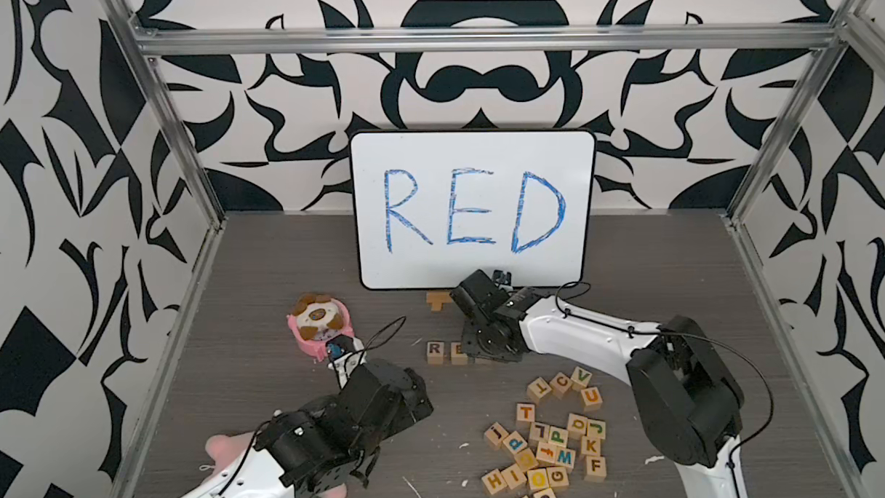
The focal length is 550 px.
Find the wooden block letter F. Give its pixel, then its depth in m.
(596, 471), 0.850 m
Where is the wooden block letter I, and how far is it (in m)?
(514, 477), 0.842 m
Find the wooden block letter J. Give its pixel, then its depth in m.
(497, 433), 0.886 m
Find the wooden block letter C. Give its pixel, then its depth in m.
(561, 384), 0.938 m
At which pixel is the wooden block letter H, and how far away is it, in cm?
(494, 480), 84.0 cm
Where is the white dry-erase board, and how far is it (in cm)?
(430, 210), 97.4 cm
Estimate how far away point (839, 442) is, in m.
0.959
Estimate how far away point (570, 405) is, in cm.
94.0
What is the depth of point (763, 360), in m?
1.013
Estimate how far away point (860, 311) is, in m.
0.912
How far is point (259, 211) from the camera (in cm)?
125.9
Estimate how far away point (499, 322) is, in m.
0.731
